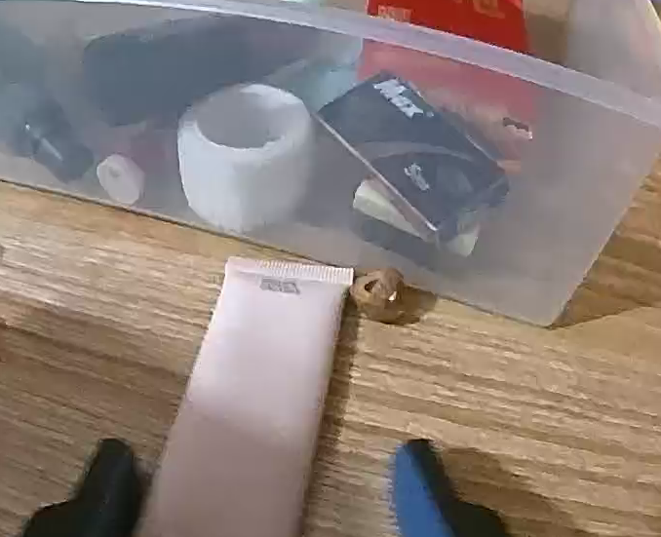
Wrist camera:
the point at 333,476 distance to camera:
12.5 cm
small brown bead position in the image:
381,291
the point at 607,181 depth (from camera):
11.5 cm
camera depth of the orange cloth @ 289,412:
not in view
